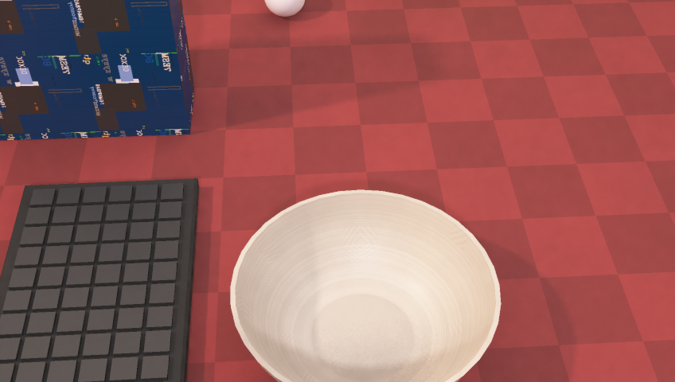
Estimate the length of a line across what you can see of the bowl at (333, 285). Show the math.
Actual span: about 16.5 cm
Edge pixels: (231, 285), (499, 285)
Apparent span = 499 - 231 = 268 px
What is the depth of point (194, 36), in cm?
79.1
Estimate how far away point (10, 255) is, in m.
0.584
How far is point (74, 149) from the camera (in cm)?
68.1
